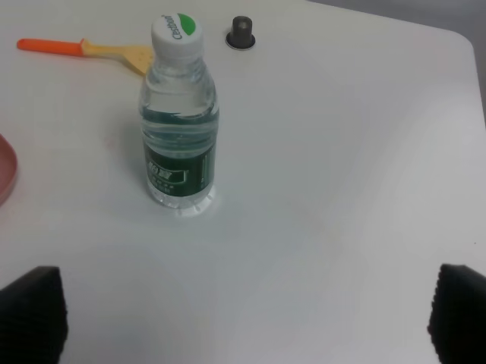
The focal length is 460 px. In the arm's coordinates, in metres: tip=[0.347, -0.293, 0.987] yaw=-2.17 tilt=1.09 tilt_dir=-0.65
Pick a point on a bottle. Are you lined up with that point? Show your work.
Bottle: pixel (179, 113)
Where the gripper would land if it went straight down: below the image
Gap right in the image ≈ -0.030 m
Gap up in the image ≈ 0.190 m
Image right, in the arm's axes = (cos(yaw), sin(yaw)) = (cos(-2.17), sin(-2.17)) = (-0.564, -0.826)
Image up, in the arm's axes = (-sin(yaw), cos(yaw)) = (0.826, -0.564)
Move = gap right × image right + gap up × image up = -0.030 × (-0.564, -0.826) + 0.190 × (0.826, -0.564) = (0.174, -0.082) m
New position = tip + move = (0.347, -0.293) + (0.174, -0.082) = (0.521, -0.375) m
Distance to move = √(0.174² + (-0.082)²) = 0.192 m
Lined up (within 0.02 m)? 0.192 ≥ 0.02, so no
